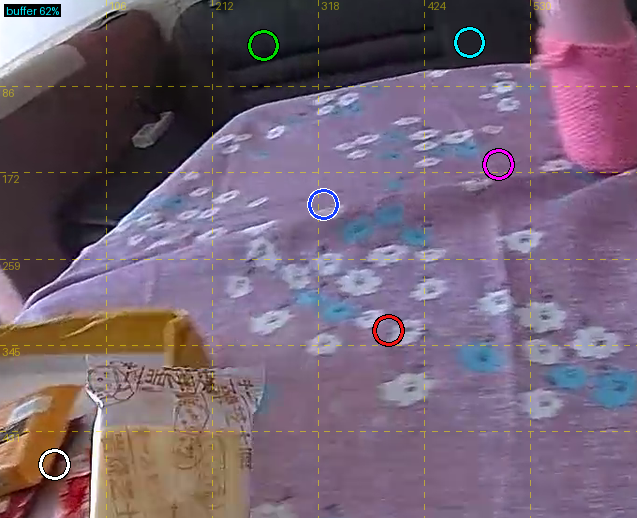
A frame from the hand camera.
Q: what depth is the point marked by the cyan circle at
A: The point marked by the cyan circle is at a depth of 132.0 cm.
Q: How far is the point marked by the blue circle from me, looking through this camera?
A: The estimated depth of the point marked by the blue circle from the camera is 48.5 cm.
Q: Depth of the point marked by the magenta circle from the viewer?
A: The range from the camera to the point marked by the magenta circle is 46.1 cm.
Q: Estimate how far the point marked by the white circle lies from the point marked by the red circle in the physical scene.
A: From the point marked by the red circle to the point marked by the white circle it is 21.0 cm.
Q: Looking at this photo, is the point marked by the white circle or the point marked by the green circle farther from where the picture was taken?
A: Of the point marked by the white circle and the point marked by the green circle, the one farther from the camera is the point marked by the green circle.
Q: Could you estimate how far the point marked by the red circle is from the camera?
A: The distance from the camera to the point marked by the red circle is 33.0 cm.
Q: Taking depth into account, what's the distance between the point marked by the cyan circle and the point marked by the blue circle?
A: Measured point to point, the point marked by the cyan circle and the point marked by the blue circle are 104.2 cm apart.
